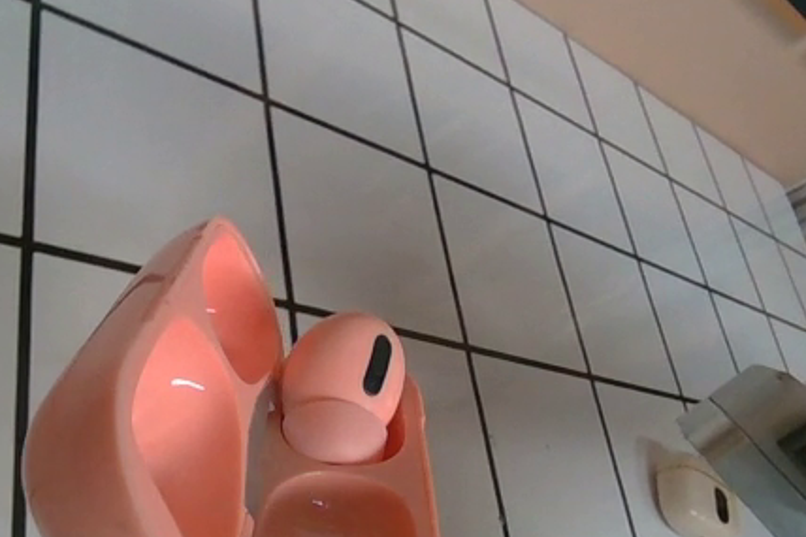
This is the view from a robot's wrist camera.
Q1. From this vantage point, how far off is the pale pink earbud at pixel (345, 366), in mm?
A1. That's 87 mm.

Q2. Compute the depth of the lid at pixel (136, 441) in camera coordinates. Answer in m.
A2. Looks like 0.059 m.

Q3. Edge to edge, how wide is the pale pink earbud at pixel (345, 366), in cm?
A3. Close to 1.5 cm.

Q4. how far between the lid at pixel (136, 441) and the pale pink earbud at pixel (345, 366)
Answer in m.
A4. Roughly 0.034 m in a straight line.

